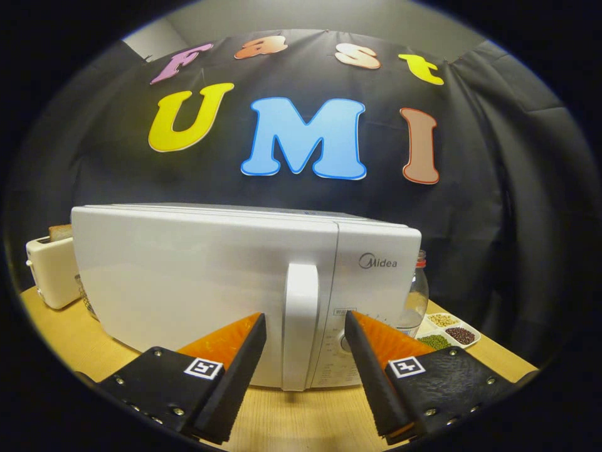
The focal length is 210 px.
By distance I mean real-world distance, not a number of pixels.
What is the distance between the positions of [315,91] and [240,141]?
0.917 feet

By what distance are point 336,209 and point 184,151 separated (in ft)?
1.52

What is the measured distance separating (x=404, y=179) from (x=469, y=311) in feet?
2.00

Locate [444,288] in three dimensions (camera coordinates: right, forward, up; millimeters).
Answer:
(470, 526, -231)

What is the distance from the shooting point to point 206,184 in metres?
0.50

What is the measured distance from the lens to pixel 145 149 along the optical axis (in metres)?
0.47

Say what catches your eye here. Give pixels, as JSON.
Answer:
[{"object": "white microwave", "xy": [201, 282]}, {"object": "cream toaster", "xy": [51, 274]}, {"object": "clear glass jar", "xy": [416, 295]}, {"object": "black cloth wall", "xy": [496, 188]}, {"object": "control panel", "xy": [367, 301]}, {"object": "light wooden tabletop", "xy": [290, 420]}]

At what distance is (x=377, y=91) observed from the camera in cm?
47.5

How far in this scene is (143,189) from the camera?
488mm

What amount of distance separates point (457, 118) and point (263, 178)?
0.73 m

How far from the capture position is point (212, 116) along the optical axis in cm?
48.0

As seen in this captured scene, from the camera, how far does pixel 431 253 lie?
0.53 meters

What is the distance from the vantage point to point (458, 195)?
50.1cm

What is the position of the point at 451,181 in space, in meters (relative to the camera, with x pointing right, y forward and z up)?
(0.464, 0.502, 0.165)

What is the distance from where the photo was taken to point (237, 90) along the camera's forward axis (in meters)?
0.48
